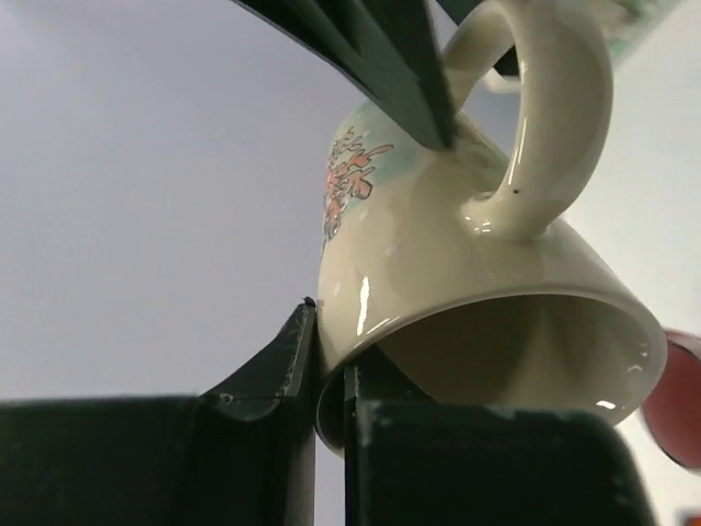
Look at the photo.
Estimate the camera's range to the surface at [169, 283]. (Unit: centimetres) The depth is 65.0 cm.
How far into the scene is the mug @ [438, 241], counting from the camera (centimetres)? Its depth is about 10.2 cm.
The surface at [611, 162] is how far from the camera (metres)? About 0.527 m from the camera.
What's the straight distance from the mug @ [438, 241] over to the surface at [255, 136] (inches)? Approximately 25.1 in.
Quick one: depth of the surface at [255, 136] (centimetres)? Somewhere near 68.3 cm.
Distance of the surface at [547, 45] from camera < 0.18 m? Yes
